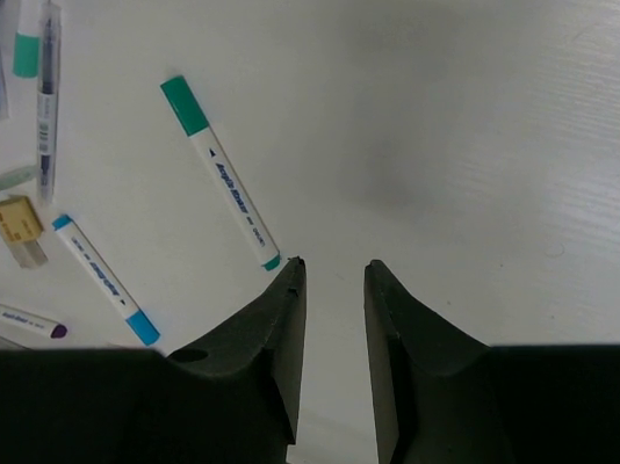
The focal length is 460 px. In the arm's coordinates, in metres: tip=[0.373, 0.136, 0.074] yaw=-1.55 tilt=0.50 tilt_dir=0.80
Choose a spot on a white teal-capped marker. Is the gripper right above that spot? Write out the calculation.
White teal-capped marker: pixel (222, 178)
Going straight down, the gripper lands at: (402, 161)
Offset right in the picture ~ -0.100 m
Offset up in the picture ~ -0.022 m
Picture right, in the arm's axes = (cos(yaw), sin(yaw)) = (cos(-1.55), sin(-1.55)) = (0.021, -1.000)
Picture up, in the arm's axes = (-sin(yaw), cos(yaw)) = (1.000, 0.021)
Move = offset right * picture right + offset up * picture up = -0.100 * (0.021, -1.000) + (-0.022) * (1.000, 0.021) = (-0.024, 0.100) m
New position = tip + move = (0.373, 0.136) + (-0.024, 0.100) = (0.349, 0.236) m
Distance to move = sqrt((-0.024)**2 + 0.100**2) = 0.103 m
Lined up (within 0.02 m)? 0.103 >= 0.02, so no
